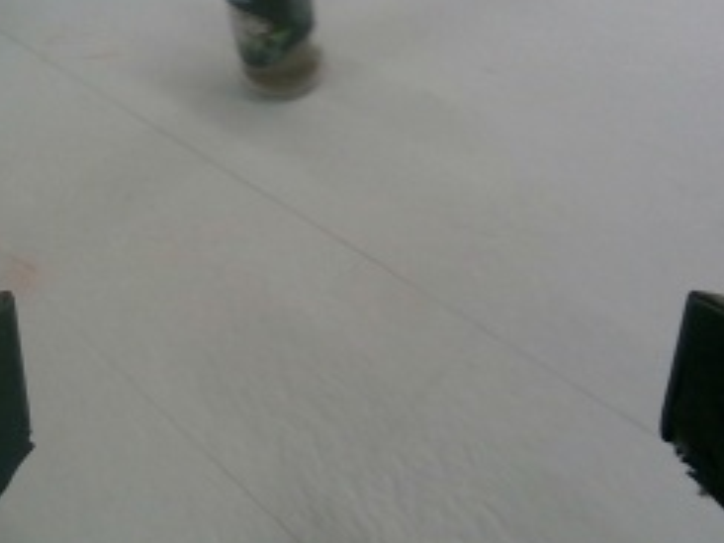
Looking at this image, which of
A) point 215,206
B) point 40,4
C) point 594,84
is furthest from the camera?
point 40,4

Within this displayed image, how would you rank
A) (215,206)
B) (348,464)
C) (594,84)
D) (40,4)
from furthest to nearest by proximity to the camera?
(40,4), (594,84), (215,206), (348,464)

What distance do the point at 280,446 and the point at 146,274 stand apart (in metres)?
0.09

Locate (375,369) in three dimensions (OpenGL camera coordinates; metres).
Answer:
(0.004, -0.033, -0.220)

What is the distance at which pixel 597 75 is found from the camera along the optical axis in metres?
0.30

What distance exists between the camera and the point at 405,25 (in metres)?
0.33

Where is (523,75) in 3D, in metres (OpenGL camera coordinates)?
(0.071, 0.088, -0.301)

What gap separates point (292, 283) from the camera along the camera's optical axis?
0.24m

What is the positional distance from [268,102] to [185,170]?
0.05 meters

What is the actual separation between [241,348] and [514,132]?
14.7cm

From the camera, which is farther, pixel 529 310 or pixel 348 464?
pixel 529 310

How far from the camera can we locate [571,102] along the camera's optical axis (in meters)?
0.29

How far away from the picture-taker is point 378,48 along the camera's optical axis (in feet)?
1.05

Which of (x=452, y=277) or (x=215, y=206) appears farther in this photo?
(x=215, y=206)

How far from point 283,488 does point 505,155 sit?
0.16 meters

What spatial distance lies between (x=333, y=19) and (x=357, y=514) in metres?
0.25

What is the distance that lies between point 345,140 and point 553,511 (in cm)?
16.8

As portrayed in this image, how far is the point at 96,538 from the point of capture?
0.625 feet

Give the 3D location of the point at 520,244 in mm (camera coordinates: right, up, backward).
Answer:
(58, 10, -247)

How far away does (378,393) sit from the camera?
0.21 metres

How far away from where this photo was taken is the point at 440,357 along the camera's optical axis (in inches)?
8.73

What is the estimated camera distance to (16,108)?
1.025 ft

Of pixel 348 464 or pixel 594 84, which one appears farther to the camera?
pixel 594 84
